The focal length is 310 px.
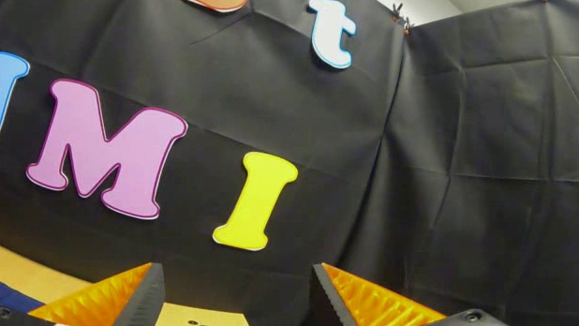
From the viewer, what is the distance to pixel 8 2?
39.3 cm

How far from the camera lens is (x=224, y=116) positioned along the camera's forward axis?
2.226ft

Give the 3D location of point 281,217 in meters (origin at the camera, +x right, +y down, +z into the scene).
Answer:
(-0.018, 0.167, 0.790)

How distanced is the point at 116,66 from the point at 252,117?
35.3 cm

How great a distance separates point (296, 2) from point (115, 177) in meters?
0.747

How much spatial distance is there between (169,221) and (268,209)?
0.821ft

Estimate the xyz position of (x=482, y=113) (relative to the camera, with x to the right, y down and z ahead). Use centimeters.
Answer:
(54.8, -13.2, 69.9)

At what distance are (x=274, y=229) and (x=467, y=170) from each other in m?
0.549

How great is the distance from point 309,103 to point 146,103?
42.3 cm

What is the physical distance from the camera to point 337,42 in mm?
822

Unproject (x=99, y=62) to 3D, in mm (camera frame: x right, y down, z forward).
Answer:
(-421, -253, 536)

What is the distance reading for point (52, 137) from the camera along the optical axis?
50.3 cm

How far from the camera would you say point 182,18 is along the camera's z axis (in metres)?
0.618

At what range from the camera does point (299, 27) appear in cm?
77.8

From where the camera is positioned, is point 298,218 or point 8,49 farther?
point 298,218

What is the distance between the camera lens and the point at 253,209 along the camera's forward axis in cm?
73.7

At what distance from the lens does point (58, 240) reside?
1.780 ft

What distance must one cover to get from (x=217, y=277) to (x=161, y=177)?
1.118 feet

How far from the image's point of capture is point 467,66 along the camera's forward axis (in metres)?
0.759

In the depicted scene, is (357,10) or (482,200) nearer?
(482,200)
